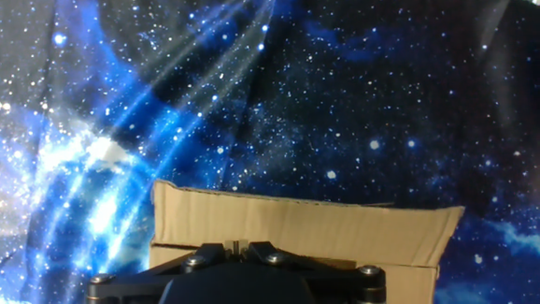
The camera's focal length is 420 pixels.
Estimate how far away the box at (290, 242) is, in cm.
29.7
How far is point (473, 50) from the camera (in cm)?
41.5
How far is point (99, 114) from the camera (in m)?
0.431
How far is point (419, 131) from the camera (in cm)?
43.0
